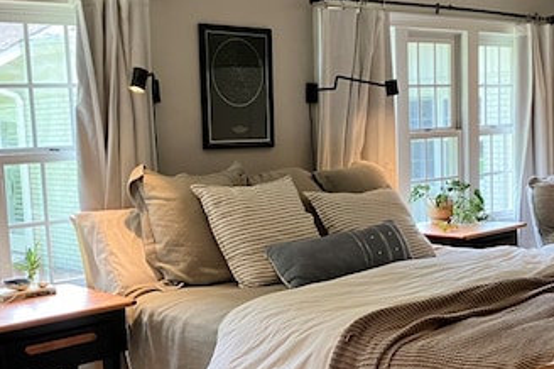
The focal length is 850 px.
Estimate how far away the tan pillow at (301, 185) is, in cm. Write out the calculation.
Opposite edges: (247, 180), (311, 208)
Actual size ≈ 33.4 cm
Size in the image = √((311 − 247)² + (208 − 180)²) = 70 px
Distance from the camera = focal length × actual size ÷ size in the image = 850 × 33.4 ÷ 70 = 405.6 cm
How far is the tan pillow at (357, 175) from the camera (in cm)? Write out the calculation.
Opposite edges: (317, 184), (385, 172)
Actual size ≈ 34.5 cm
Size in the image = √((385 − 317)² + (184 − 172)²) = 69 px
Distance from the camera = focal length × actual size ÷ size in the image = 850 × 34.5 ÷ 69 = 425.0 cm
